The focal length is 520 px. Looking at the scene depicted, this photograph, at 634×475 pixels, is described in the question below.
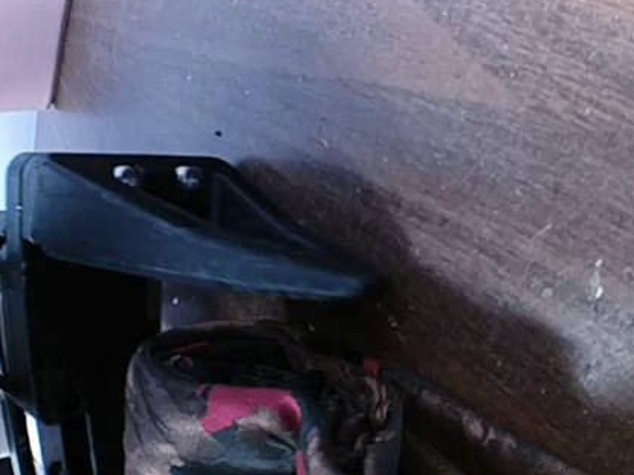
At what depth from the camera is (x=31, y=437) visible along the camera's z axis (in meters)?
0.136

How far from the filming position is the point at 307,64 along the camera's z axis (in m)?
0.124

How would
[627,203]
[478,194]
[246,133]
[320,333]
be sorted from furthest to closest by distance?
[246,133] > [320,333] > [478,194] > [627,203]

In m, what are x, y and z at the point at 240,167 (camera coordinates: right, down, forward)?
(-0.023, -0.021, 0.153)

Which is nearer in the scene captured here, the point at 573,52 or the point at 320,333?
the point at 573,52

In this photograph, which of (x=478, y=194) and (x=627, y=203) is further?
(x=478, y=194)

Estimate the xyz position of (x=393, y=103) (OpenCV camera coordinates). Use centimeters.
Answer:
(1.6, -2.7, 10.3)

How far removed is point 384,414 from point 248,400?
0.082ft

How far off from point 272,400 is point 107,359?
7.5 centimetres

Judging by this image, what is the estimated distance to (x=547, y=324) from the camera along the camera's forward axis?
7.7 centimetres

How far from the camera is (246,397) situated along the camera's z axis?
9.2 centimetres

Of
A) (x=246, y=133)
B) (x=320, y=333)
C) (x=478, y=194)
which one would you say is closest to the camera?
(x=478, y=194)

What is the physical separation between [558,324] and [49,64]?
49.2 centimetres

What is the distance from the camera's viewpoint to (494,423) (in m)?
0.086

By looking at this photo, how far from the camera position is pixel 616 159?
6.6 centimetres

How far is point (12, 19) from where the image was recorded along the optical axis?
1.256ft

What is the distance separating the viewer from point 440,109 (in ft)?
0.304

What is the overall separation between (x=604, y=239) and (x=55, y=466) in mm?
153

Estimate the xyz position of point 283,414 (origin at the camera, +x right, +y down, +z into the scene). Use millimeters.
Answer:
(-6, 32, 89)

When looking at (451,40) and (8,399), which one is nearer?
(451,40)

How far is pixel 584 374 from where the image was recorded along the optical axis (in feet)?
0.235

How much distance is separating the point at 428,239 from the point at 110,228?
0.210 ft

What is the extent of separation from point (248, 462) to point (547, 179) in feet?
0.240
